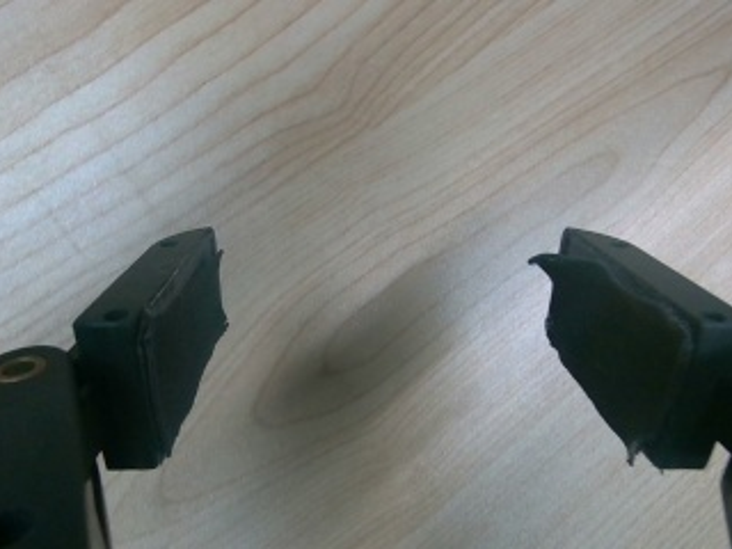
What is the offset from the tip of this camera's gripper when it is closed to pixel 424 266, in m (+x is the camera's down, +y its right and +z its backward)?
(0.002, 0.014, -0.028)

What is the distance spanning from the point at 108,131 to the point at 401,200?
0.081 m

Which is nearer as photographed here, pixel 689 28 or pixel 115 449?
pixel 115 449

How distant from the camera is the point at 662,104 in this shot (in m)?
0.150

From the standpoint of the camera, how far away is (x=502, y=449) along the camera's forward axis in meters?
0.133

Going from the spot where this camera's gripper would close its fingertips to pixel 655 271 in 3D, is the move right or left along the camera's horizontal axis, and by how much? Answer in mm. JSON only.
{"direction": "right", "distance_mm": 48}

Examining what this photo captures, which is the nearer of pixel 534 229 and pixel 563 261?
pixel 563 261

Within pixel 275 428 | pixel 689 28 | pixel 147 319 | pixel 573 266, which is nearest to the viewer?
pixel 147 319

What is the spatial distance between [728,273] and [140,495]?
17.3cm

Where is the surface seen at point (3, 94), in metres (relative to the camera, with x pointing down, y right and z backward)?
(-0.048, -0.096, -0.128)

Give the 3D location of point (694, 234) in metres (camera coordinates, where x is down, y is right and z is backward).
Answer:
(-0.012, 0.096, -0.146)

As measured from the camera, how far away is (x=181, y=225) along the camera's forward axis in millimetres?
130

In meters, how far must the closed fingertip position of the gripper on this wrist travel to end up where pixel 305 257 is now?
0.031

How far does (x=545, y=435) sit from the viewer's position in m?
0.135

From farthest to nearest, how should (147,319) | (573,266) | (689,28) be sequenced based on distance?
(689,28)
(573,266)
(147,319)

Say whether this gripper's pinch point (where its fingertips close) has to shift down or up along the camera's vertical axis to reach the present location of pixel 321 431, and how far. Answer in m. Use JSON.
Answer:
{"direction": "down", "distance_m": 0.045}

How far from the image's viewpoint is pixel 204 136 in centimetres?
13.3

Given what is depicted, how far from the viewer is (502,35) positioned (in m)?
0.147

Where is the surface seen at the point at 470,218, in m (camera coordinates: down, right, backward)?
(-0.016, 0.029, -0.139)

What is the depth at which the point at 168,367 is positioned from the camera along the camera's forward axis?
7.8 cm

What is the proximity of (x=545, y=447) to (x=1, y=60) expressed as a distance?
179 mm

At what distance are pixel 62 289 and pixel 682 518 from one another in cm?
17.6

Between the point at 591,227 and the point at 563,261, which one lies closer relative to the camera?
the point at 563,261

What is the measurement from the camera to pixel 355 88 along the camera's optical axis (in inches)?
5.49

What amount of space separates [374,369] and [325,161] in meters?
0.058

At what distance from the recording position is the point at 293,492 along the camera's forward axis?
12.5cm
